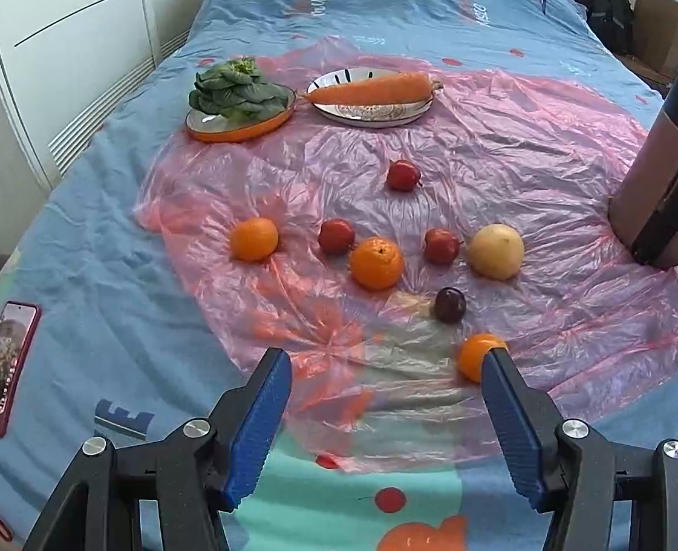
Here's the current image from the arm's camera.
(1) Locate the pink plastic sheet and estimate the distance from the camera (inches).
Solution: (502, 152), 16.4 inches
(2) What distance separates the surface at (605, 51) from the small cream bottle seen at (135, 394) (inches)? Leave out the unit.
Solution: Not in the image
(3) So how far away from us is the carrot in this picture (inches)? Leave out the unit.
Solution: 19.0
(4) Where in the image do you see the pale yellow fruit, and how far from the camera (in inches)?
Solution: (496, 250), 11.9 inches
